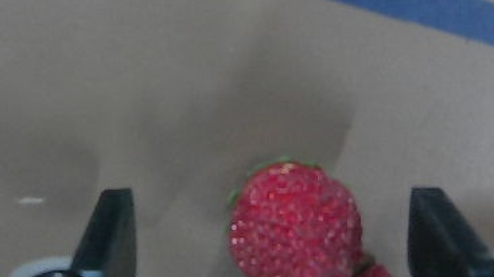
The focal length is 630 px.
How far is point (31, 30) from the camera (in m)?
0.133
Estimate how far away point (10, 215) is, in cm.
15.1
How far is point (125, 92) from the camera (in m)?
0.142
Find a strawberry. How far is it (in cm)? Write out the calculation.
Pixel: (294, 219)
Edge pixels: (237, 197), (356, 263)
Size in pixels = sqrt((356 - 237)**2 + (263 - 197)**2) = 136 px
Real size ~ 3.0 cm
Distance from the camera = focal length * real size / size in pixels = 630 * 3.0 / 136 = 13.9 cm
